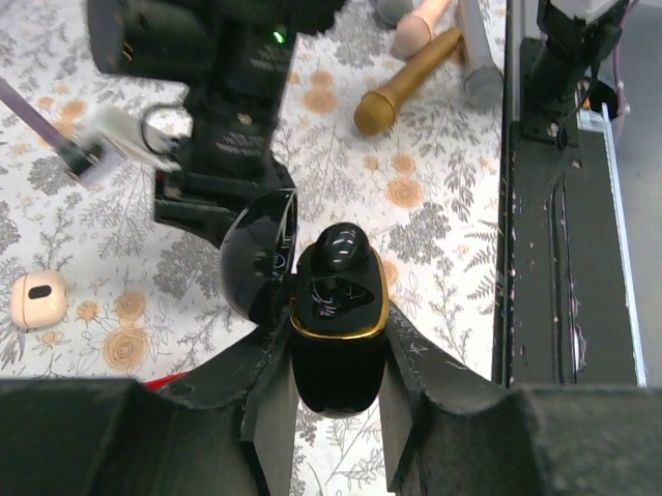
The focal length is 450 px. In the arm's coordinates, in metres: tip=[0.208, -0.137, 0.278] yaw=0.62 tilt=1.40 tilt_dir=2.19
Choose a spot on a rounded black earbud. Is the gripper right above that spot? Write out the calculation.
Rounded black earbud: pixel (341, 253)
Going straight down, the gripper lands at: (338, 308)
Offset right in the picture ≈ -0.001 m
Offset up in the picture ≈ -0.001 m
Picture right, in the arm's axes = (cos(yaw), sin(yaw)) = (cos(0.62), sin(0.62)) = (0.814, 0.581)
Picture up, in the arm's axes = (-sin(yaw), cos(yaw)) = (-0.581, 0.814)
Move = offset right × picture right + offset up × picture up = -0.001 × (0.814, 0.581) + (-0.001) × (-0.581, 0.814) = (0.000, -0.001) m
Target = tip + move = (0.208, -0.137) + (0.000, -0.001) = (0.208, -0.138) m
Length of the move = √(0.000² + (-0.001)²) = 0.001 m
Lined up (within 0.02 m)? 0.001 < 0.02, so yes
